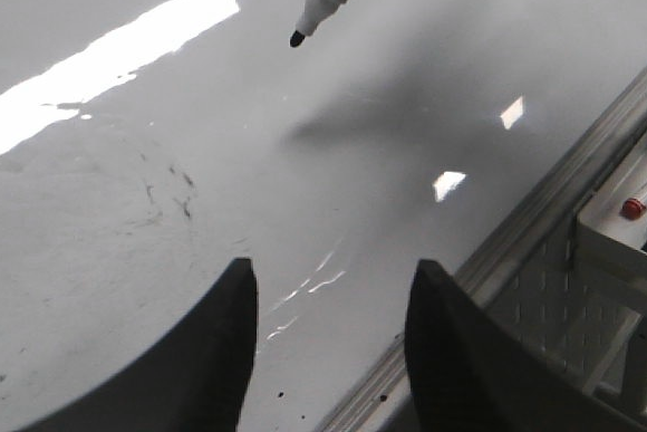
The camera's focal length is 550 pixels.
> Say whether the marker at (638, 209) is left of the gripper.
No
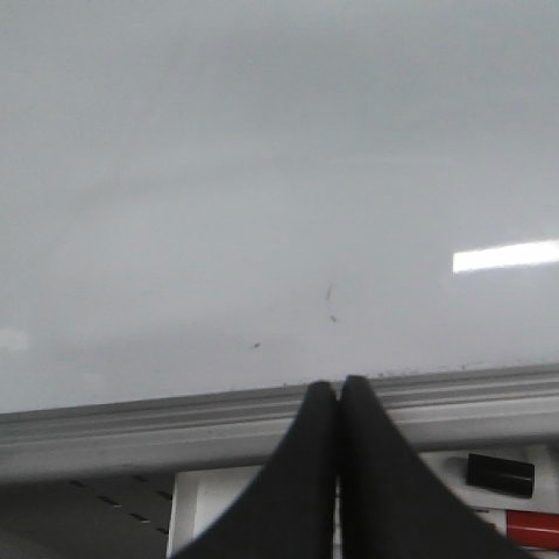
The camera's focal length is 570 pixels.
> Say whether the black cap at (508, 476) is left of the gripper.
No
